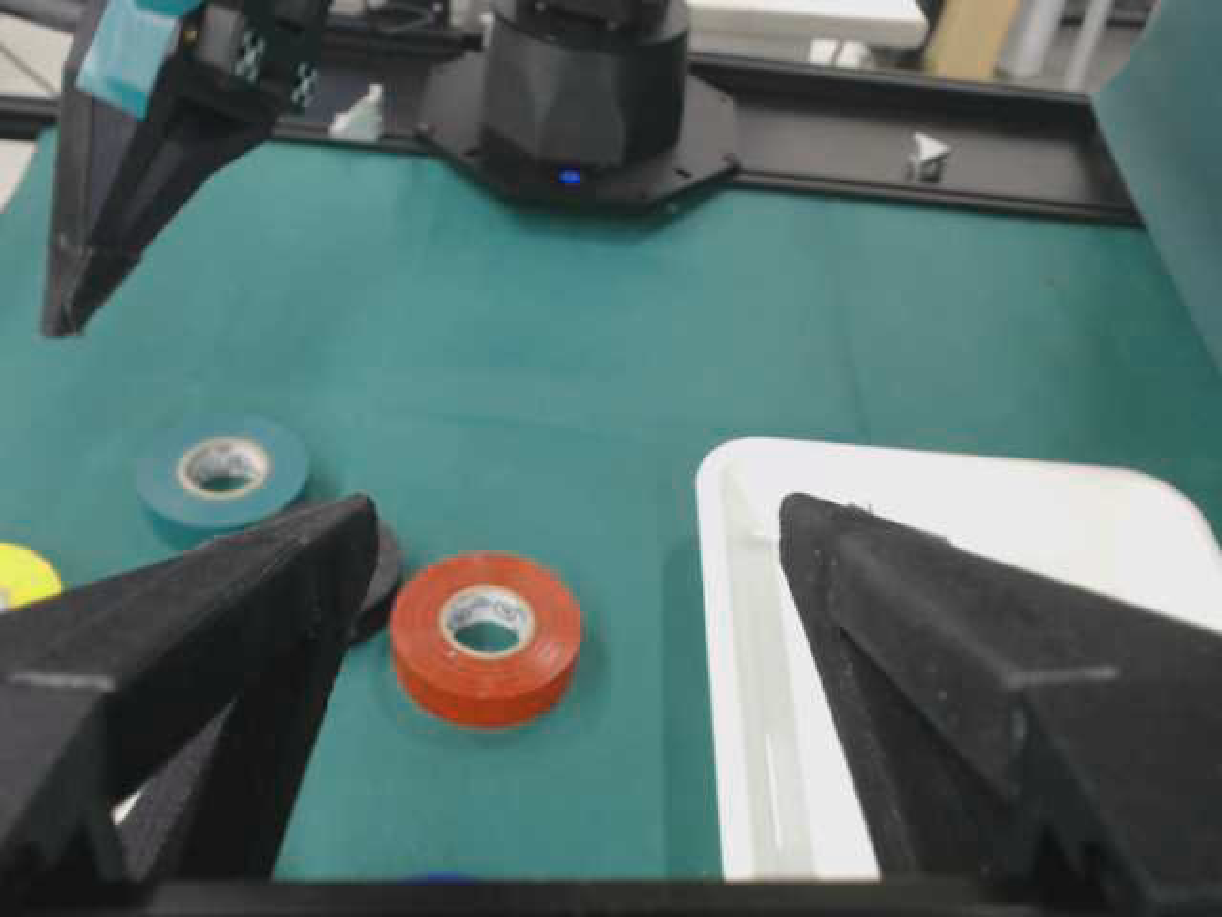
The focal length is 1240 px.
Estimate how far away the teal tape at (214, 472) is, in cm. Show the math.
Physical size ≈ 6.9 cm
Edge pixels: (138, 473), (308, 473)
Apparent size = 308 − 138 = 170 px
Distance from the camera = focal length × physical size / apparent size = 1240 × 6.9 / 170 = 50.3 cm
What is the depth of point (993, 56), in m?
2.515
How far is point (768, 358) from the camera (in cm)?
64.3
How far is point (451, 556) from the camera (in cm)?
49.1
